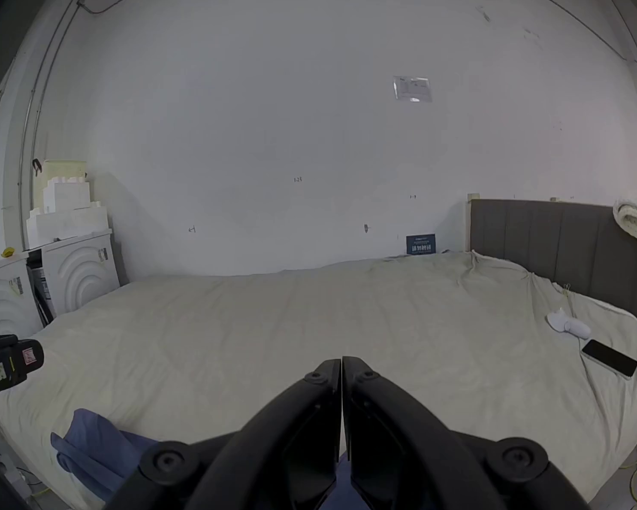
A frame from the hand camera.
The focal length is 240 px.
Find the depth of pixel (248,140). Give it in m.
Estimated at 1.19 m.
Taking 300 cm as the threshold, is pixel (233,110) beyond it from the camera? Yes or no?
no
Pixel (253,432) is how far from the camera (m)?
Its depth is about 0.05 m.
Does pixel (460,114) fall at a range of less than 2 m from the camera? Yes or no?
yes
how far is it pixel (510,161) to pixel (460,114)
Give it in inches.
Approximately 18 in.
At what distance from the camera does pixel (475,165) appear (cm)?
116 cm.
